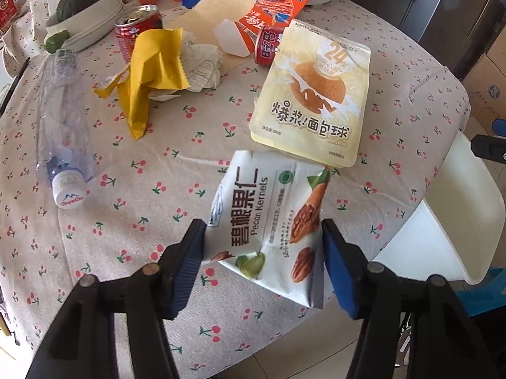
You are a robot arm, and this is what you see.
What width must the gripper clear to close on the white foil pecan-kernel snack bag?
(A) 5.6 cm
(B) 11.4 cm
(A) 5.6 cm
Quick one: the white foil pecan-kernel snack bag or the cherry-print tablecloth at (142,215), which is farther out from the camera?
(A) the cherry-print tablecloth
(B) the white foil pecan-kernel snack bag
(A) the cherry-print tablecloth
